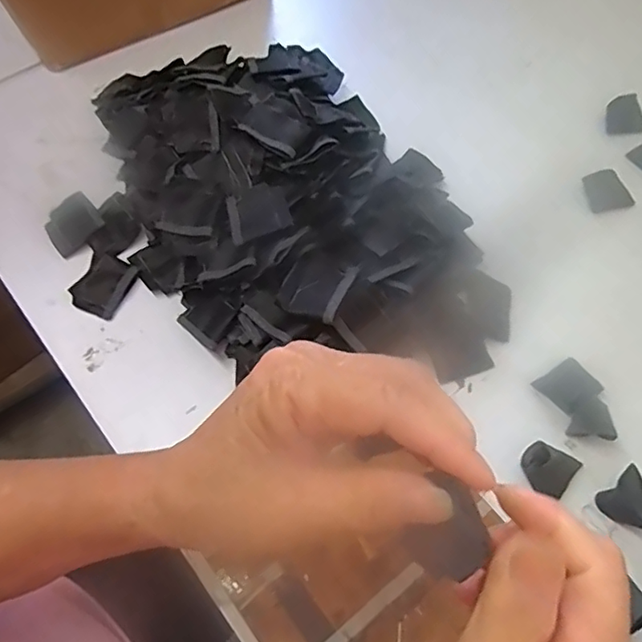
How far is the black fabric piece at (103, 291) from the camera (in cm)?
47.9
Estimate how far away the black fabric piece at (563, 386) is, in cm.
44.3
